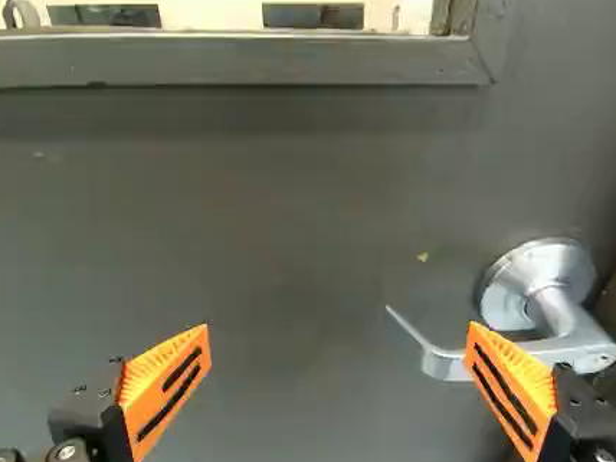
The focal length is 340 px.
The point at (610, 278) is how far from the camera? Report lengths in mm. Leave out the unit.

249

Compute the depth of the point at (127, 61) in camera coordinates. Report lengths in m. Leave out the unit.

0.167

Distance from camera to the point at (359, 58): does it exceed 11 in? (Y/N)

N

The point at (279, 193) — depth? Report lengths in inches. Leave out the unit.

8.3

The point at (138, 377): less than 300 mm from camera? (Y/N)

Y

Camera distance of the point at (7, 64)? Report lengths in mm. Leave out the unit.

167

